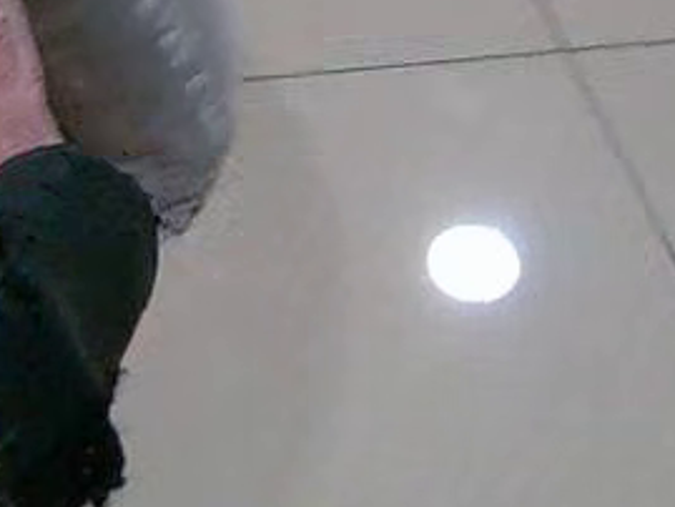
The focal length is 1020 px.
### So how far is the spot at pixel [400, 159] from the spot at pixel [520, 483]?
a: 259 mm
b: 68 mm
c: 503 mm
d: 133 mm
a

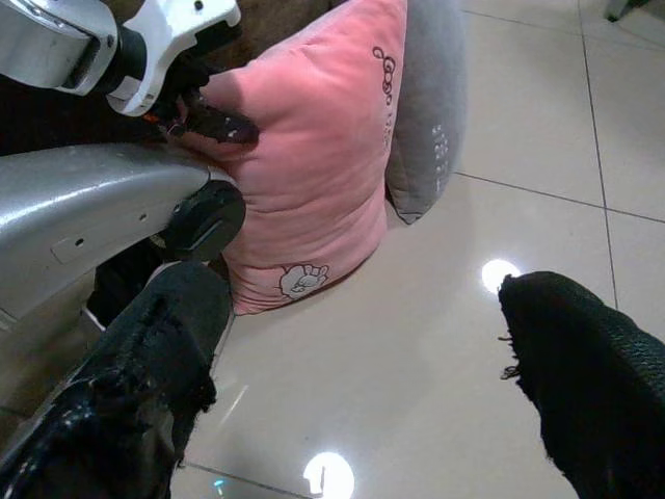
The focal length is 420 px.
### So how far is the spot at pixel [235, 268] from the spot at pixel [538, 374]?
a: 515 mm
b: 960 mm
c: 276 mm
a

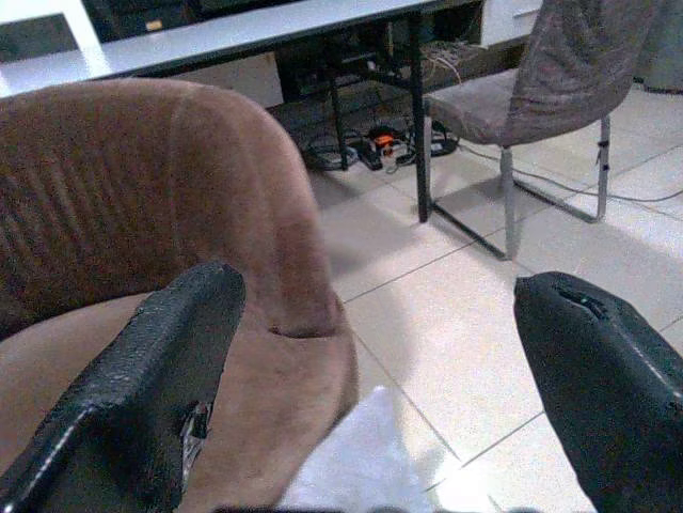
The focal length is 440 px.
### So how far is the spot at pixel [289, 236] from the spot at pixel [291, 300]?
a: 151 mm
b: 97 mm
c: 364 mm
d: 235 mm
b

